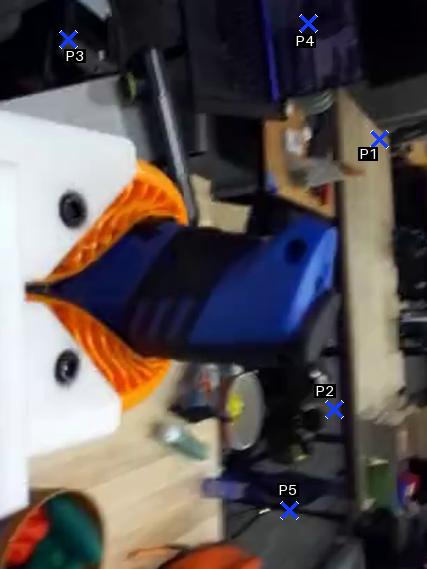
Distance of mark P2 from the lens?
3866 mm

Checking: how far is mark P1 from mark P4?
1900 mm

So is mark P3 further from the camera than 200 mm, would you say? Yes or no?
Yes

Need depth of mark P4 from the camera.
1095 mm

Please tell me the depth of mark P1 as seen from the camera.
2832 mm

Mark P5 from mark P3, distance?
2448 mm

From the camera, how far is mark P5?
2442 mm

